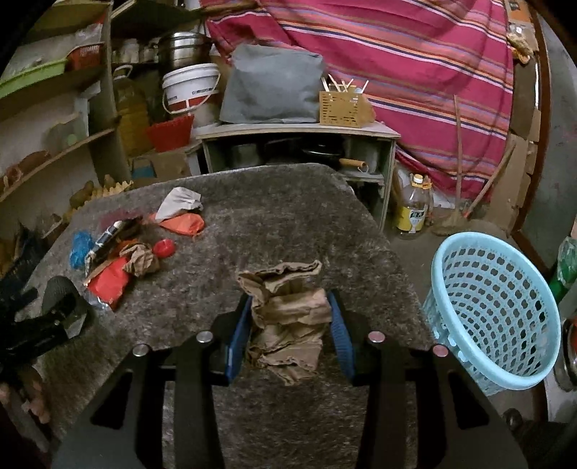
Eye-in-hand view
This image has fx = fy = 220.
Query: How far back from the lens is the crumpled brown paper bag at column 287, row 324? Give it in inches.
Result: It's roughly 3.9 inches from the lens.
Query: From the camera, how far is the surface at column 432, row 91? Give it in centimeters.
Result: The depth is 81.1 centimeters.
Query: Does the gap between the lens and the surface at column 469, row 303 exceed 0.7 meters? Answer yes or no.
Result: no
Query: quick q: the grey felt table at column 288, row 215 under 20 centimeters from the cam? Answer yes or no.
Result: no
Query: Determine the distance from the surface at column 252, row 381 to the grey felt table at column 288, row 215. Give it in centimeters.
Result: It's about 23.8 centimeters.
